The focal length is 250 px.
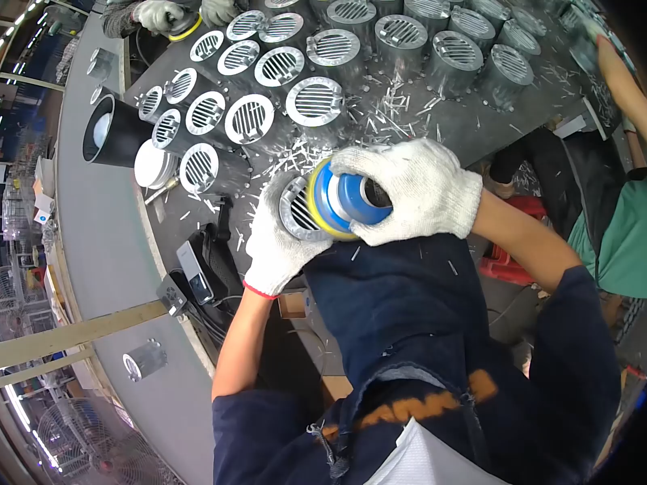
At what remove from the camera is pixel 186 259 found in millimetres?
452

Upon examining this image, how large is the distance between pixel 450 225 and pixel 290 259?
214 millimetres

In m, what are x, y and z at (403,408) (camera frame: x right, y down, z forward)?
(0.101, 0.200, 0.242)

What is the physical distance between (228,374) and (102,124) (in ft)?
2.319

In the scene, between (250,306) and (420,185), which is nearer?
(420,185)

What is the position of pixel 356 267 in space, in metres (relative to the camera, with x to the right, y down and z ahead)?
(0.075, 0.056, 0.564)

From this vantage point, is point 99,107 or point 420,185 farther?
point 99,107

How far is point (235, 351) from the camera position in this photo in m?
0.340

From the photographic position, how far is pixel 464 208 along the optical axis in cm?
22.0

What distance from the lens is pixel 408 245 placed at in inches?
21.02

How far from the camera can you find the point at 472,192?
0.217 metres

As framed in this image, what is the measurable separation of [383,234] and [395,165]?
73 millimetres

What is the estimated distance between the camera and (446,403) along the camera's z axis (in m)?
0.218

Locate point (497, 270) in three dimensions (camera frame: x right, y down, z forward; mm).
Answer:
(820, 132, 950)

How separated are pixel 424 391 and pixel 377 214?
0.757 feet

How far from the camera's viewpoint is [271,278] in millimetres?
353

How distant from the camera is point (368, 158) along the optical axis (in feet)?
0.721

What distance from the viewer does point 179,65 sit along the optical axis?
20.44 inches

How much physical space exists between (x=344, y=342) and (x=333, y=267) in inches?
7.05

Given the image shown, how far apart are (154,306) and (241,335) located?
274 millimetres
